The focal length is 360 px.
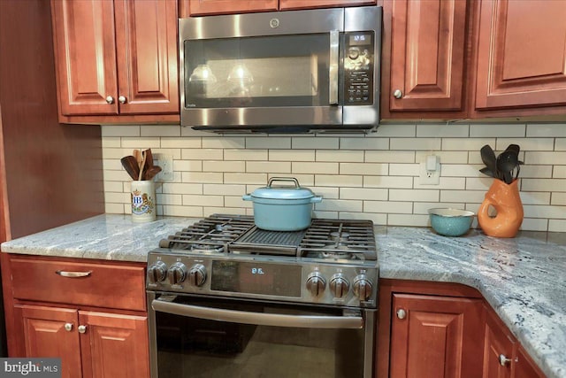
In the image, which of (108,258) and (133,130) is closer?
(108,258)

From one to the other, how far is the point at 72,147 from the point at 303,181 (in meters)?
1.16

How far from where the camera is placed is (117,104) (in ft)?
5.37

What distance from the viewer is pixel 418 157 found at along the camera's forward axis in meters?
1.71

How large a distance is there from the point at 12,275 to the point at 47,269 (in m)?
0.17

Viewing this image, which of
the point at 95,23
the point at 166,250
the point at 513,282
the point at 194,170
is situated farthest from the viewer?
the point at 194,170

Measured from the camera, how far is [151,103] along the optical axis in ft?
5.28

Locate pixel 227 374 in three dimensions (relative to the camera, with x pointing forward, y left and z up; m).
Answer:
(1.28, 0.19, -0.65)

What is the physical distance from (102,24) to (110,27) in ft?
0.14

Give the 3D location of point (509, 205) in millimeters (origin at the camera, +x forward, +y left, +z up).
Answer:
(1510, -940, -70)

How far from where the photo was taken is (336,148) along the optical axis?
70.0 inches

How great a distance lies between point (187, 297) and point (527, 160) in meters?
1.55

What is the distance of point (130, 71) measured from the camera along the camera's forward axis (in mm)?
1604

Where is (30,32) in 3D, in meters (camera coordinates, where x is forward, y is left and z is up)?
(1.55, 1.07, 0.67)

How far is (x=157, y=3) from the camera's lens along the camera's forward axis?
154cm

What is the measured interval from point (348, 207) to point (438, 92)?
672mm

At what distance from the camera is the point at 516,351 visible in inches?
35.0

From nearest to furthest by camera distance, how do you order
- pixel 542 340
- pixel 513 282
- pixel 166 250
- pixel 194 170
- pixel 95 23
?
pixel 542 340 → pixel 513 282 → pixel 166 250 → pixel 95 23 → pixel 194 170

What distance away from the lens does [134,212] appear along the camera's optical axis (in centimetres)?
184

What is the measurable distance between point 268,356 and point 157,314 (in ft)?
1.39

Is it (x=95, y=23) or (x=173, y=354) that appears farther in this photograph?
(x=95, y=23)

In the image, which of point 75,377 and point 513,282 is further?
point 75,377

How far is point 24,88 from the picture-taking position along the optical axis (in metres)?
1.53
